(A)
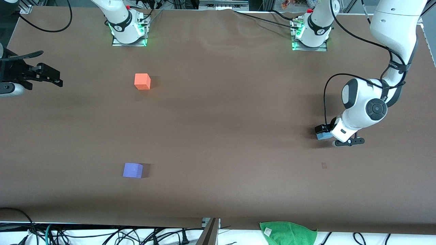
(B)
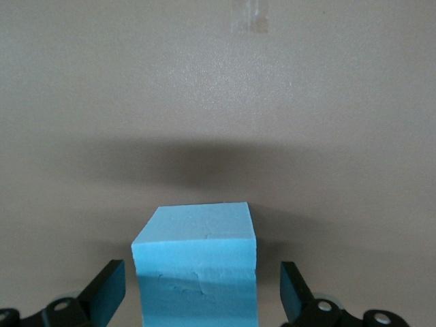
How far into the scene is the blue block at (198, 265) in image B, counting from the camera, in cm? Close to 13.0 cm.
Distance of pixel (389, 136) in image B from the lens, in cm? Roughly 17.1 cm.
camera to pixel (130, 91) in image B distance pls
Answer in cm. The depth is 16.7 cm.
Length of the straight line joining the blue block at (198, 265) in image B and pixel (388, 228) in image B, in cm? Close to 14.0 cm.
